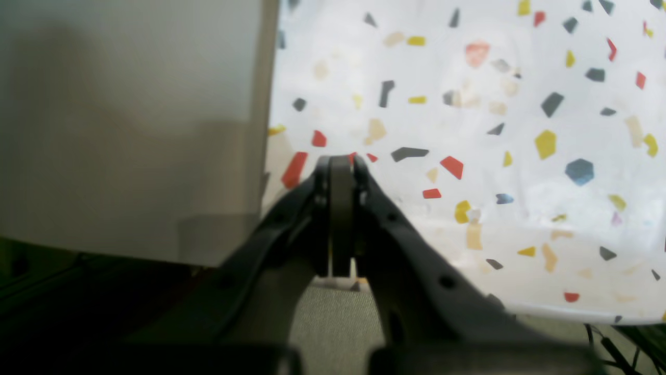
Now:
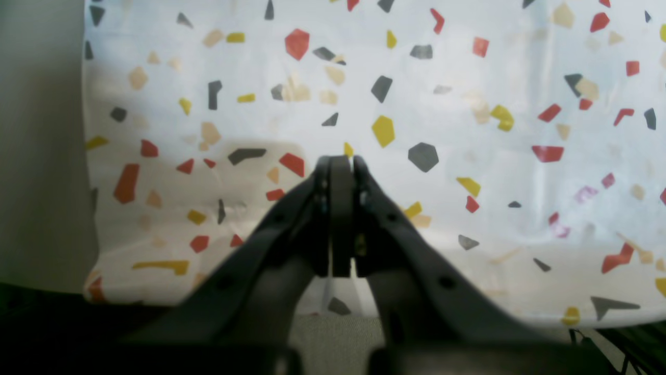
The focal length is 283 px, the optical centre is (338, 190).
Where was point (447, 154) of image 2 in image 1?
[603, 172]
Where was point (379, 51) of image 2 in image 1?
[556, 69]
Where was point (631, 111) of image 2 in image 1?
out of view
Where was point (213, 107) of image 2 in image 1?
[383, 105]
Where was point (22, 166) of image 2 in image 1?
[183, 141]
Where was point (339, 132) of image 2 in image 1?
[502, 141]
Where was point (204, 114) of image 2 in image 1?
[374, 110]
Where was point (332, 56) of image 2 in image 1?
[508, 69]
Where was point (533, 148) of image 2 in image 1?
out of view
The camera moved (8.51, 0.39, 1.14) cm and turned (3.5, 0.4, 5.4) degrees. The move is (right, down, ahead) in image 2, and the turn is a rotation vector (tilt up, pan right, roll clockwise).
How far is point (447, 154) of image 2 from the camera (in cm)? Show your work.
Match in image 1: (603, 172)
Lens distortion: small
With the camera's turn undone = (603, 172) rotated by (-3.5, -0.4, -5.4) degrees = (596, 165)
Disparity in x = 596 - 447 = 149 px
Pixels from centre = 596 - 338 = 258 px
Depth = (focal length · move right - pixels from centre · move ahead) / disparity = (283 · 8.51 - 258 · 1.14) / 149 = (2408.33 - 294.12) / 149 = 2114.21 / 149 = 14.2 cm
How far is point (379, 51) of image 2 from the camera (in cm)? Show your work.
Match in image 1: (556, 69)
Lens distortion: small
With the camera's turn undone = (556, 69) rotated by (-3.5, -0.4, -5.4) degrees = (536, 70)
Disparity in x = 536 - 379 = 157 px
Pixels from centre = 536 - 338 = 198 px
Depth = (focal length · move right - pixels from centre · move ahead) / disparity = (283 · 8.51 - 198 · 1.14) / 157 = (2408.33 - 225.72) / 157 = 2182.61 / 157 = 13.9 cm
